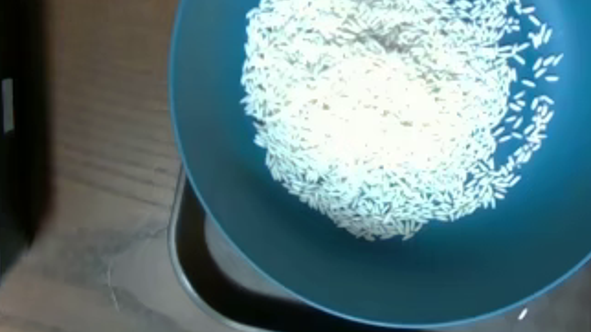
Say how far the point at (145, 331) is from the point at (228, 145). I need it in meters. Roughly 0.111 m.
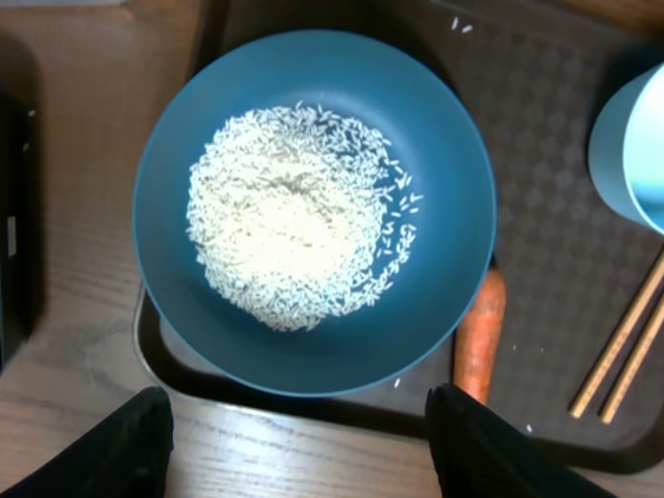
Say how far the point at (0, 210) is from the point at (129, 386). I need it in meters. Roughly 0.137 m.
